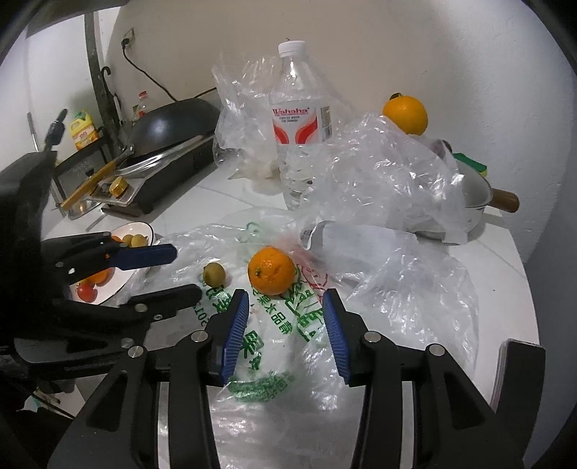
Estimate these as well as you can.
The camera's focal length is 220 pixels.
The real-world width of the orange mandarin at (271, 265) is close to 4.5 cm.
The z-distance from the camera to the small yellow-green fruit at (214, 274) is 21.9 cm.
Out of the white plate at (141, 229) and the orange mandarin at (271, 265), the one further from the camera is the white plate.
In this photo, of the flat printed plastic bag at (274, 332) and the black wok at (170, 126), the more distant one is the black wok.
